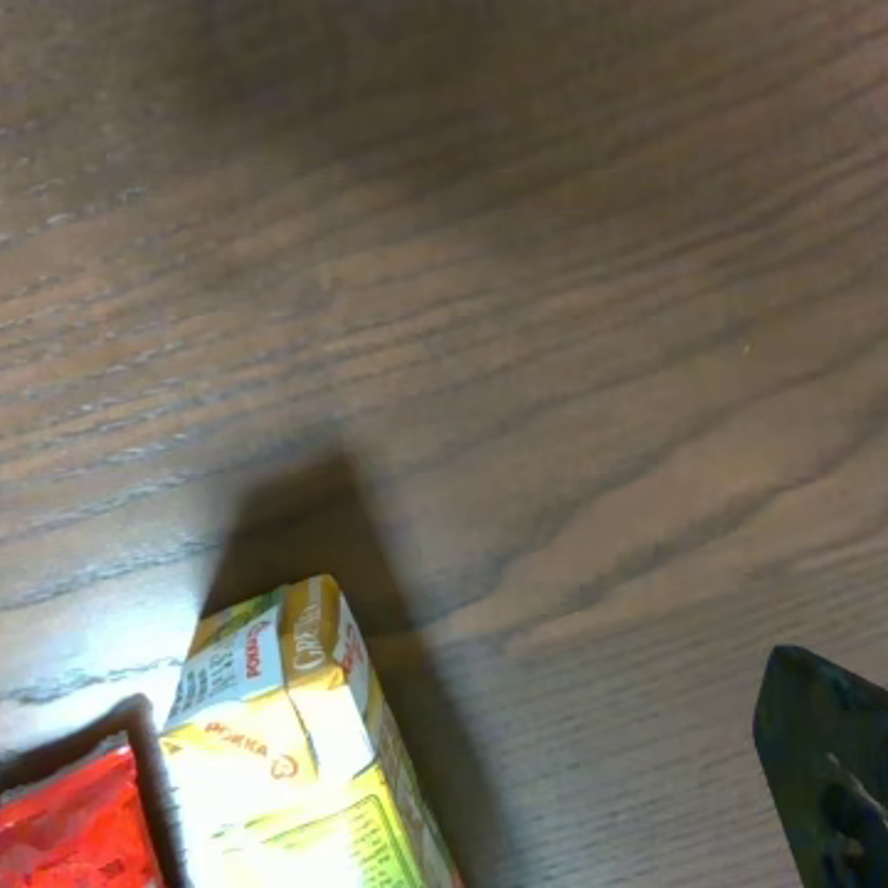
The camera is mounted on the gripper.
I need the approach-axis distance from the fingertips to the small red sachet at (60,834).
The small red sachet at (60,834) is 6.1 centimetres ahead.
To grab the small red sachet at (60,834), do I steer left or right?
Left, I think.
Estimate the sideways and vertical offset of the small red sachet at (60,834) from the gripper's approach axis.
The in-plane displacement from the gripper axis to the small red sachet at (60,834) amounts to 6.6 centimetres to the left and 9.3 centimetres down.
